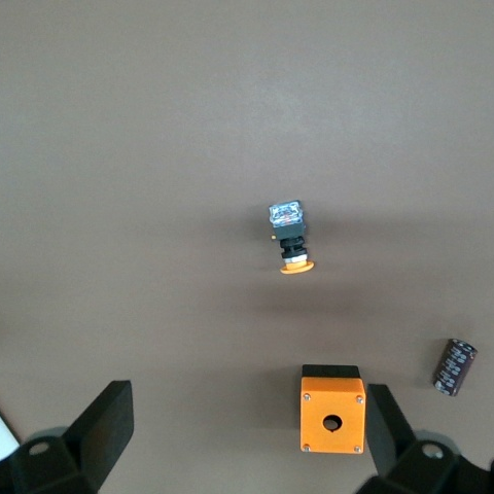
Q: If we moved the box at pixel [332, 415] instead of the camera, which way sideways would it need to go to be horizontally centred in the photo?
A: left
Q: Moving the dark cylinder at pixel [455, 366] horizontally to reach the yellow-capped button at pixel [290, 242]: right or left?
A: left
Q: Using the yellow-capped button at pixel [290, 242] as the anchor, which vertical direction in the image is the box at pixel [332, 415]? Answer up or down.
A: down
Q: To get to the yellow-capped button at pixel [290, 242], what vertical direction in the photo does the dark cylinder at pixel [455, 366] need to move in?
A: up
